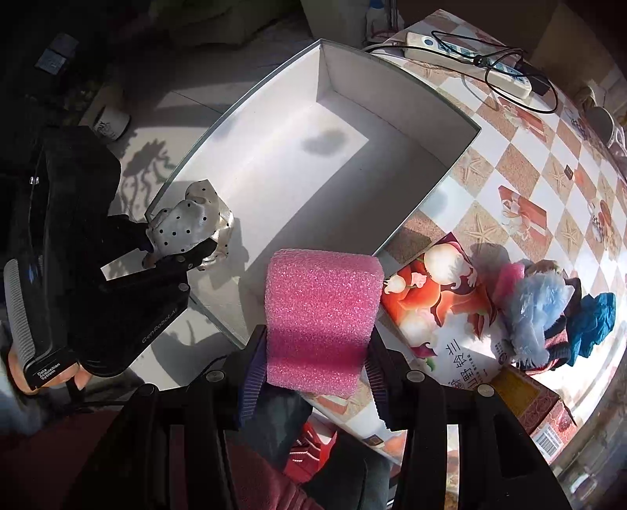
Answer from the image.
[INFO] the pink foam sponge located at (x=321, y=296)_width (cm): 4.6
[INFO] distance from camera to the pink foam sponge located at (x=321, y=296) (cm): 9.7
